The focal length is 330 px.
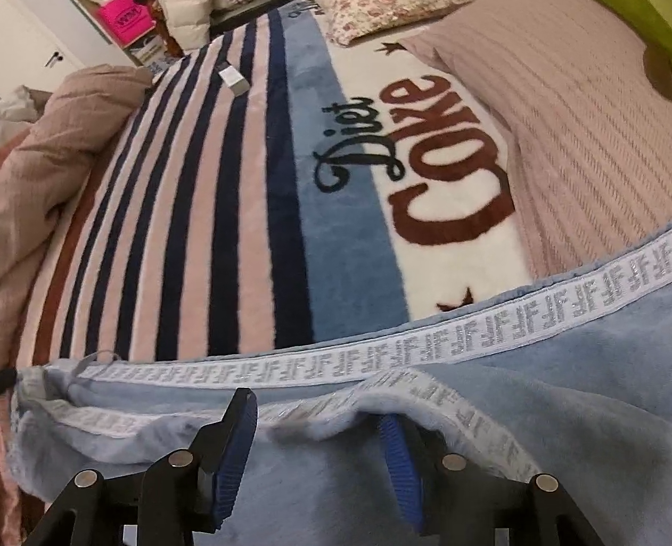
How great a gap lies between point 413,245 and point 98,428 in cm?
26.2

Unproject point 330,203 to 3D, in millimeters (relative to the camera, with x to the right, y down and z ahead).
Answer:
(-4, -59, 273)

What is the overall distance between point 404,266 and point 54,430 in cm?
30.1

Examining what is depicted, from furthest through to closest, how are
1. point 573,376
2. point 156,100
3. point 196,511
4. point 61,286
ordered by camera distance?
point 156,100 > point 61,286 > point 573,376 > point 196,511

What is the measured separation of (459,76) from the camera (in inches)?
11.07

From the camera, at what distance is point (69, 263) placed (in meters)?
0.409

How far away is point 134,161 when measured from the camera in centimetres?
48.2

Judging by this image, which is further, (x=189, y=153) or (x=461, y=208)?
(x=189, y=153)

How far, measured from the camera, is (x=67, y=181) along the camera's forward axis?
1.590 ft

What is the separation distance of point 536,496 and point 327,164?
0.292m

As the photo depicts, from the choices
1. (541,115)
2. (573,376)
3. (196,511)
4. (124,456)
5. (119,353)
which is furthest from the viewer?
(119,353)

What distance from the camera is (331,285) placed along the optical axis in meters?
0.237

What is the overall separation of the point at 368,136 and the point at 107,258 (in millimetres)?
361

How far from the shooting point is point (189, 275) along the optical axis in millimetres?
293

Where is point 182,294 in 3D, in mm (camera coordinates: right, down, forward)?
(-143, 18, 284)

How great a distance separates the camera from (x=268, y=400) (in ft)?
0.643

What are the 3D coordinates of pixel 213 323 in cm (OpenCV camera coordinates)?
(-10.1, 4.1, 25.6)

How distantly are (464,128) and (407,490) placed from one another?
0.940 feet

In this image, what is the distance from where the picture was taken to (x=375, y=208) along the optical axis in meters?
0.255

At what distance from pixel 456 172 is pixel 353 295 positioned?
13.0cm

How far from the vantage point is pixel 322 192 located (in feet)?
0.927

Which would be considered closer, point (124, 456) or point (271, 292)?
point (124, 456)

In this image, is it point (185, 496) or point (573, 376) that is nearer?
point (185, 496)
